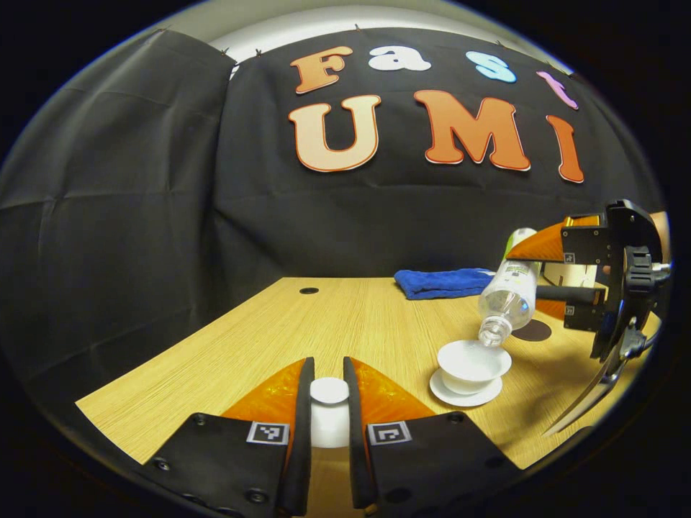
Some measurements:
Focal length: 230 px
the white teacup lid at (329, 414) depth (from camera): 8.5 cm
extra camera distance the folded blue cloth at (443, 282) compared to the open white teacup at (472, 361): 34.2 cm
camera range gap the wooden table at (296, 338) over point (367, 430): 29.9 cm
